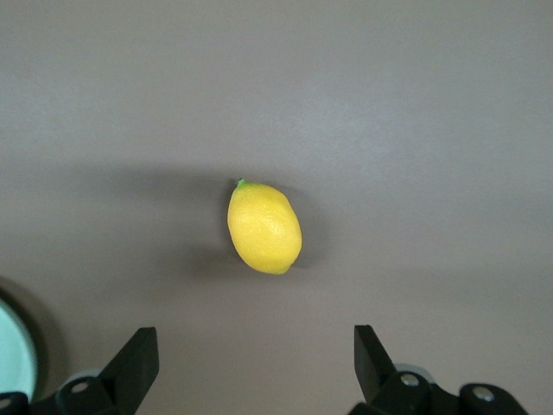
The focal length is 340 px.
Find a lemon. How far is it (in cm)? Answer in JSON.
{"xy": [263, 225], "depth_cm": 27.8}
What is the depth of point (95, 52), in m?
0.306
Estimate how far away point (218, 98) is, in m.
0.311
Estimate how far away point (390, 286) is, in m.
0.336
